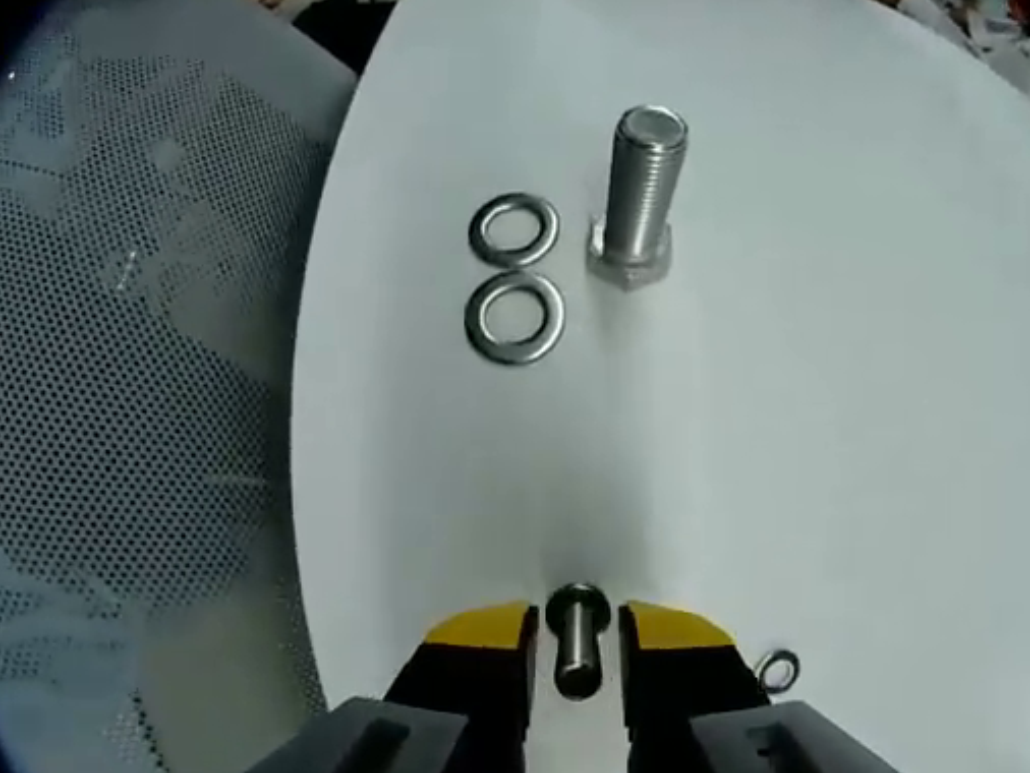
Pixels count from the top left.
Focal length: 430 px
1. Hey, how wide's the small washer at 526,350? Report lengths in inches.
I'd estimate 1.4in.
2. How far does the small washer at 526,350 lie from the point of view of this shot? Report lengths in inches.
The depth is 5.9in.
